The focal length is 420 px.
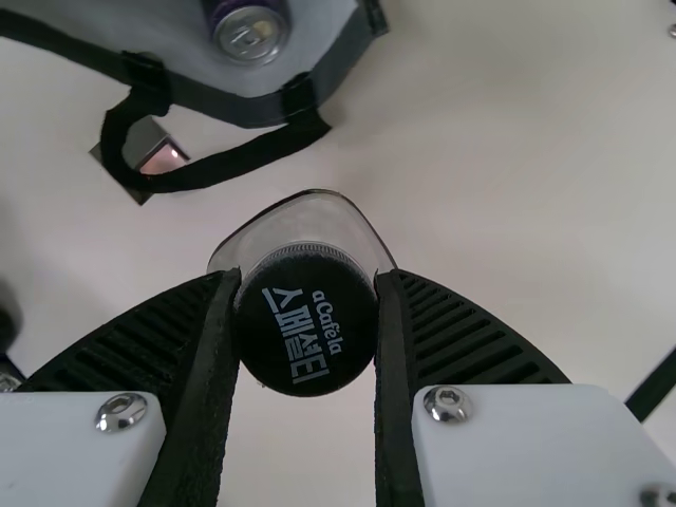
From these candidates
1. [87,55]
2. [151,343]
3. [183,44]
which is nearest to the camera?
[151,343]

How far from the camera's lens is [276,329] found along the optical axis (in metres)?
0.102

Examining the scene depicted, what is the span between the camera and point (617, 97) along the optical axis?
340 mm

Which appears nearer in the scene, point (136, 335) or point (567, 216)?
point (136, 335)

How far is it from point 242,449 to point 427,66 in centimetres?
34.5

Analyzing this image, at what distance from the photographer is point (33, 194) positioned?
35.1 cm

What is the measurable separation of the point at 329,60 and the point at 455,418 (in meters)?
0.277

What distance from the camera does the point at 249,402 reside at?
1.056ft

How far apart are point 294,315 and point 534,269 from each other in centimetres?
27.8

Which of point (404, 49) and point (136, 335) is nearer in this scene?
point (136, 335)

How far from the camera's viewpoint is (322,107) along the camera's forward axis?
350mm

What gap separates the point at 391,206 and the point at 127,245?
220 mm

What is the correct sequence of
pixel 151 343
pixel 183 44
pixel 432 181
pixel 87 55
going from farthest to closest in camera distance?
pixel 432 181, pixel 183 44, pixel 87 55, pixel 151 343

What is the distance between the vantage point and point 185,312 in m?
0.097

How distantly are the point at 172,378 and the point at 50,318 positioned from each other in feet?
1.097

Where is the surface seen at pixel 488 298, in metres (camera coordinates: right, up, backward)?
(0.117, -0.036, -0.324)

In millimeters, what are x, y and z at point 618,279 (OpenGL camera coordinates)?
(219, -21, -322)

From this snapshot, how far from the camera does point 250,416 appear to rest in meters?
0.321

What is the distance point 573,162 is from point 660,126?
0.078 metres

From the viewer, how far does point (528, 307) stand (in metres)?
0.322

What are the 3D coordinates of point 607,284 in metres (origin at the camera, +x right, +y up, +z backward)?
(0.210, -0.025, -0.322)

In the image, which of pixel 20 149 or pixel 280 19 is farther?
pixel 20 149

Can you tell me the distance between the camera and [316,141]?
0.345 metres
